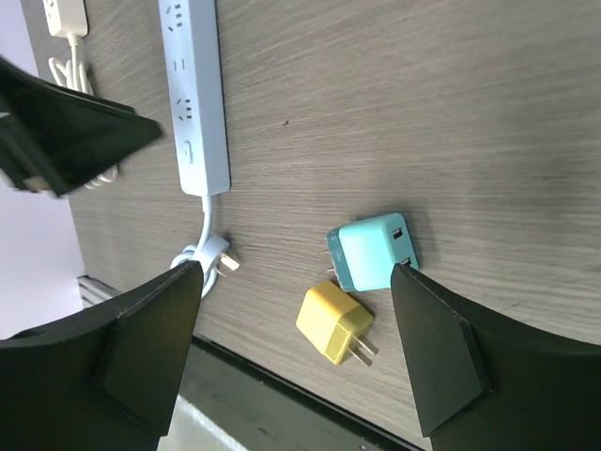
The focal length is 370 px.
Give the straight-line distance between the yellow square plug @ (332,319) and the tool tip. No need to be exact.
11 cm

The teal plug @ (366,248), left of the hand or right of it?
right

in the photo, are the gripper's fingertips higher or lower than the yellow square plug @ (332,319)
higher

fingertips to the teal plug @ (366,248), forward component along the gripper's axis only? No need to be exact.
4 cm

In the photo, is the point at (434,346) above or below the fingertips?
below

